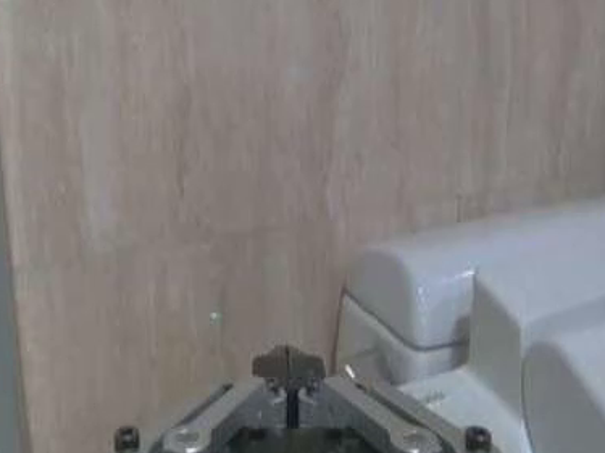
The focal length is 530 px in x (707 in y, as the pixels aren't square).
camera depth of point [270, 273] ... 0.646m
camera depth of point [60, 200] ... 0.536m
camera depth of point [481, 124] ... 0.755m
camera depth of point [602, 445] ... 0.380m
camera depth of point [350, 413] ... 0.154m
